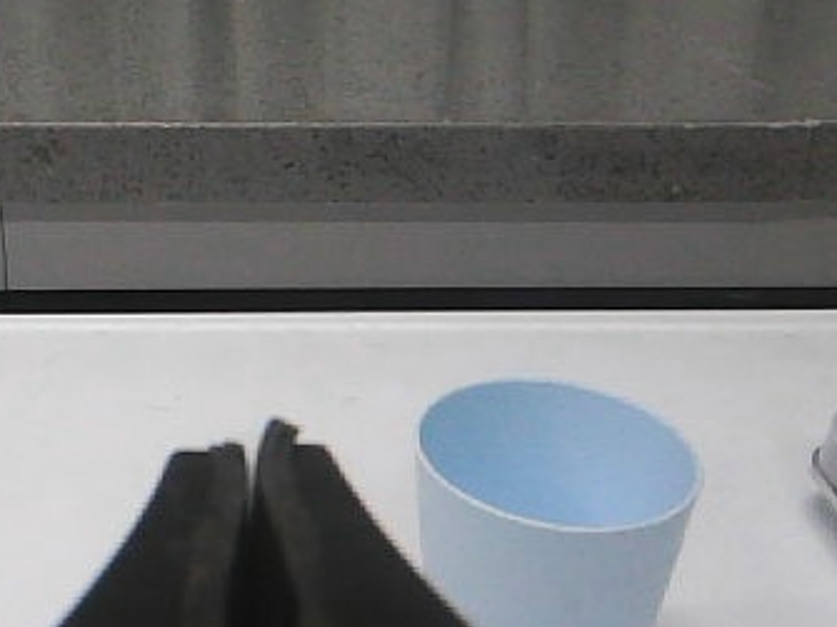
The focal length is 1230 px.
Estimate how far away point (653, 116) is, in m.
0.553
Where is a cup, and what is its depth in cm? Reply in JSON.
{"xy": [558, 543], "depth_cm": 31.0}
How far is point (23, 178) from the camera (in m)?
0.535
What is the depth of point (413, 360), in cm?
53.7
